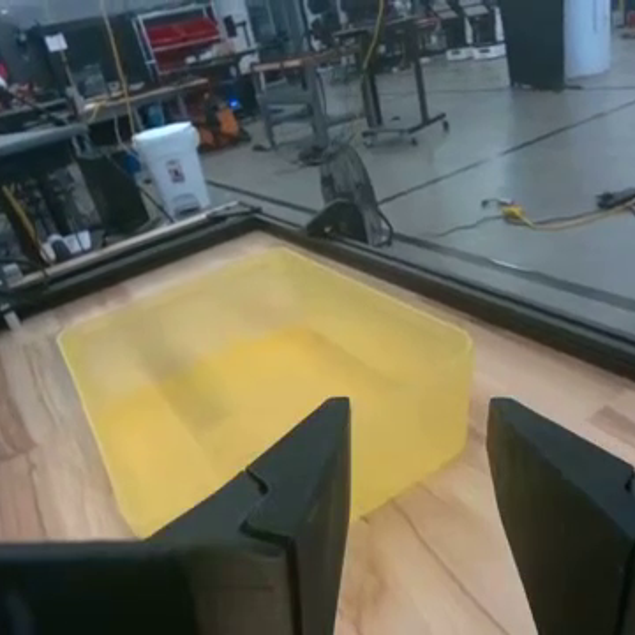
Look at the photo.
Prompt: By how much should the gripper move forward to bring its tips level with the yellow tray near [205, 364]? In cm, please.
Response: about 33.0 cm

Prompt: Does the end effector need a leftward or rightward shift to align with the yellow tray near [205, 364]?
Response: left

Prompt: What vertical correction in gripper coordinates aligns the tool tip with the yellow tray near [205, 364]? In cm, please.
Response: down: 14.3 cm

